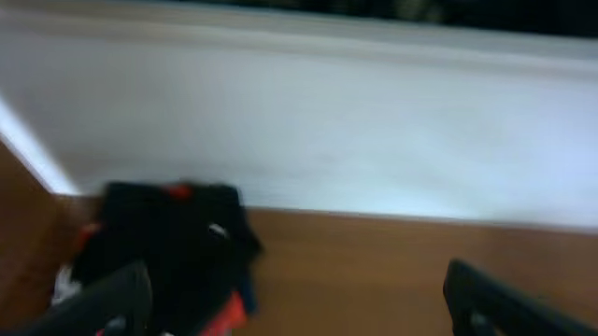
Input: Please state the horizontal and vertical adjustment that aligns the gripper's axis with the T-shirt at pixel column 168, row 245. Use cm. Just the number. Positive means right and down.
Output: -20.0, 23.4
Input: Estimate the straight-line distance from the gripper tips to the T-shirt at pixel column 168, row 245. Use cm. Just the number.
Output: 42.4
